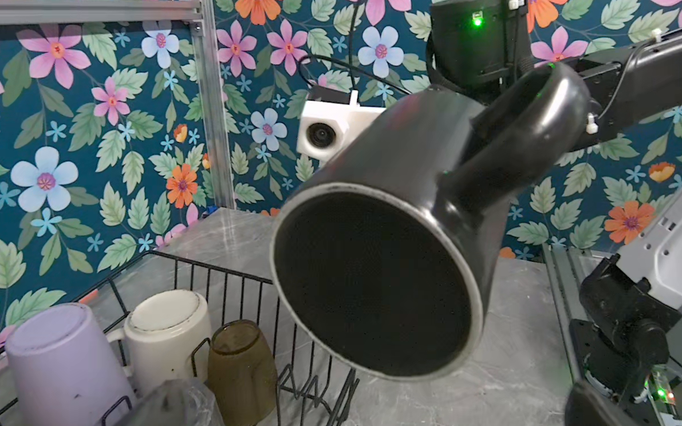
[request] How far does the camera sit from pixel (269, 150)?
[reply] 88.8 cm
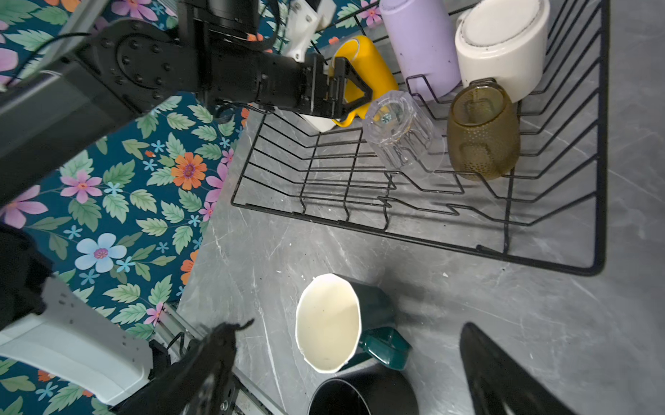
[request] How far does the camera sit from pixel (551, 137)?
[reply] 26.1 cm
